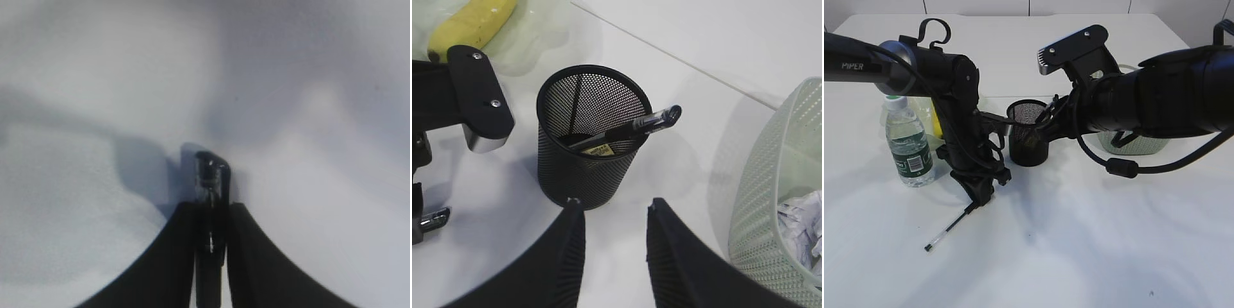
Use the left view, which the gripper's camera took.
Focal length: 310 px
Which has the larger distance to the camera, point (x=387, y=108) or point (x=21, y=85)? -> Point (x=387, y=108).
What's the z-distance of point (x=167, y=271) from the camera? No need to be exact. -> Around 7 centimetres.
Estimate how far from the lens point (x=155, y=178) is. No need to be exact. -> Around 11 centimetres.
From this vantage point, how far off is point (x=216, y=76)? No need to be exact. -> Around 10 centimetres.
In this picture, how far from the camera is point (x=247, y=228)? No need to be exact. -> Around 10 centimetres.
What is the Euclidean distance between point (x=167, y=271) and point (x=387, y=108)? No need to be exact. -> Around 9 centimetres.
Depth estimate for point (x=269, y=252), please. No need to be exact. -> Around 8 centimetres.
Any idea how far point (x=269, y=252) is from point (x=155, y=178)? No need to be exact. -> Around 5 centimetres.
